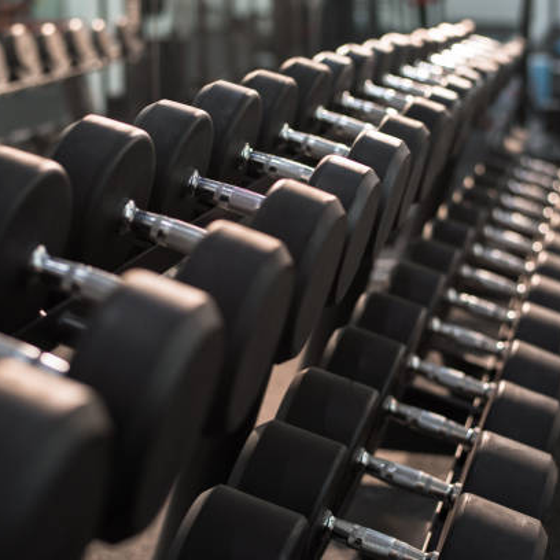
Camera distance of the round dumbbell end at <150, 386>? 96.0 cm
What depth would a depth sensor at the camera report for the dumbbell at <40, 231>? 114.9 cm
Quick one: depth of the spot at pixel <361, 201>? 133.3 cm
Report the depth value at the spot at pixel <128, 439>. 97.0 cm
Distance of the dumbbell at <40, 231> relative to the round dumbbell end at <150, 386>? 24.1 cm
